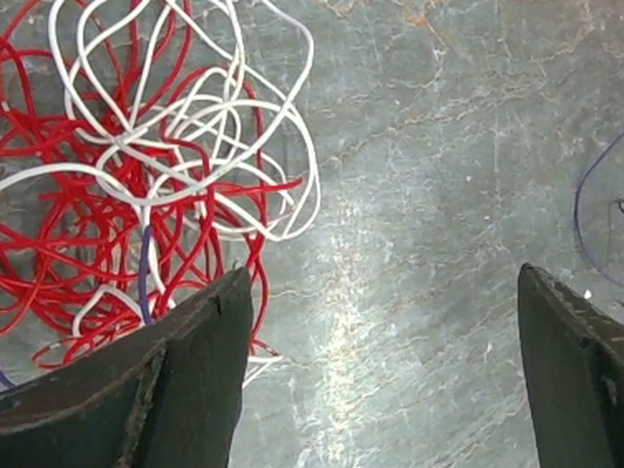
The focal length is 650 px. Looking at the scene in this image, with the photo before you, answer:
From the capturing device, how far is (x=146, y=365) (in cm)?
9.3

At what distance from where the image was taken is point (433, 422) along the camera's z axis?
13.40 inches

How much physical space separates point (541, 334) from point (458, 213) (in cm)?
23.0

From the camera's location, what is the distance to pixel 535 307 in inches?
4.81

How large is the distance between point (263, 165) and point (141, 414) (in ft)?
0.648

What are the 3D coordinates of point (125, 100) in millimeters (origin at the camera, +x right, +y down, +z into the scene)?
(-67, -49, 242)

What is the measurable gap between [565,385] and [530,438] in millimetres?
313

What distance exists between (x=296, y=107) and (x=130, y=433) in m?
0.217

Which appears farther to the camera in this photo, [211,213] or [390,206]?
[390,206]

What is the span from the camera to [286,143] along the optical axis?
0.930 feet

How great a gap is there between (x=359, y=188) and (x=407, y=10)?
0.307ft

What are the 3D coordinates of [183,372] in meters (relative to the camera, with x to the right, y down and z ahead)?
(-0.019, 0.021, 0.103)

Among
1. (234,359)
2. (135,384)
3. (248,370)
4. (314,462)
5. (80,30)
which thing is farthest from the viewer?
(314,462)

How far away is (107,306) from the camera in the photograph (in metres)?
0.244

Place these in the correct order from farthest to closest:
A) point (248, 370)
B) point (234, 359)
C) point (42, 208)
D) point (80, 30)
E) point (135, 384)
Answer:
point (248, 370) → point (42, 208) → point (80, 30) → point (234, 359) → point (135, 384)

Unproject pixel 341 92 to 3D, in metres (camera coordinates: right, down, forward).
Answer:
(0.014, -0.065, 0.297)

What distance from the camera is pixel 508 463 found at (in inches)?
14.79

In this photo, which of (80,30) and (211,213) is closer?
(80,30)

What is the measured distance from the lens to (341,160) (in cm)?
29.9

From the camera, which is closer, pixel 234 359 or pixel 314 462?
pixel 234 359

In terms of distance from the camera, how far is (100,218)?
234 mm

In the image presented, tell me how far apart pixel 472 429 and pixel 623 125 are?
233 mm

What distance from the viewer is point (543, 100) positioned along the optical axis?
1.236 ft
